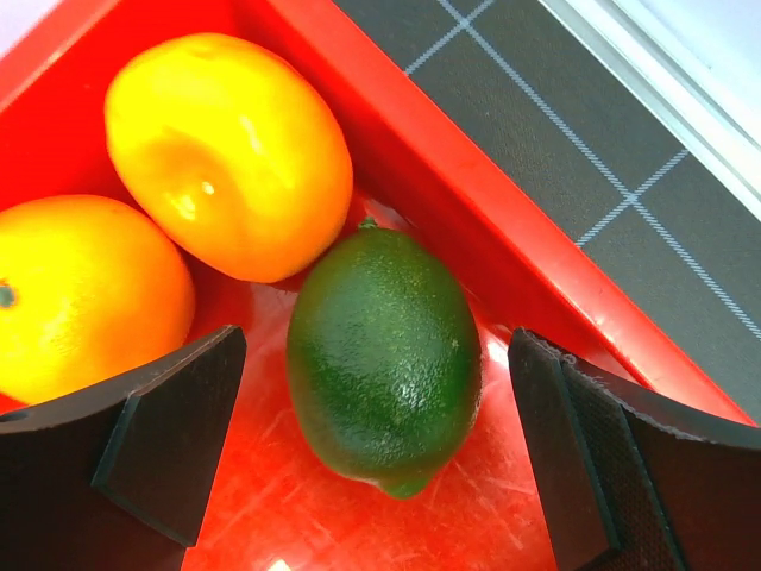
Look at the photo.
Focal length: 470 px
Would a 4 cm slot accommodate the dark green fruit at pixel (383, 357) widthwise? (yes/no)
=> no
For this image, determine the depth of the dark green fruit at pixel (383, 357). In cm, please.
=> about 13.8 cm
